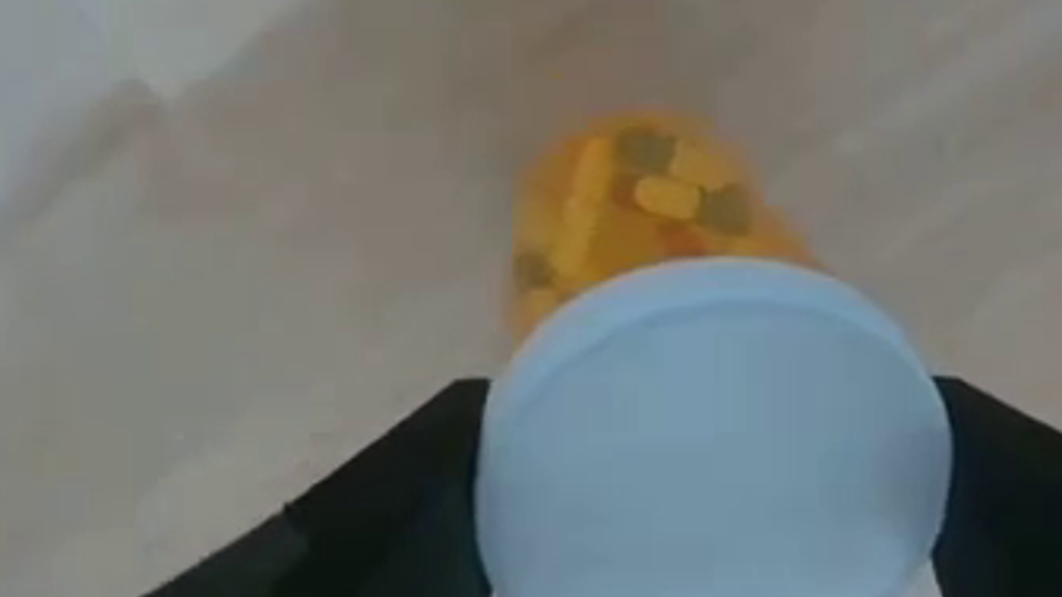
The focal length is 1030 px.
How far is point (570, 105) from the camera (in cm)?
16.4
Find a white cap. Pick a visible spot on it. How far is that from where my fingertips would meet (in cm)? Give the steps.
Where the fingertips would meet: at (716, 431), depth: about 11.0 cm
White cap: at (715, 437), depth: about 9.1 cm
Forward = object depth - fingertip depth = 9.1 - 11.0 = -1.9 cm
Right of the fingertips: about -0.2 cm
Down from the fingertips: about -0.3 cm
Total distance = sqrt(forward^2 + right^2 + down^2) = sqrt((-1.9)^2 + (-0.2)^2 + (-0.3)^2) = 1.9 cm
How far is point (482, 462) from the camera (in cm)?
9.1
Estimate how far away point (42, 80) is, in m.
0.148
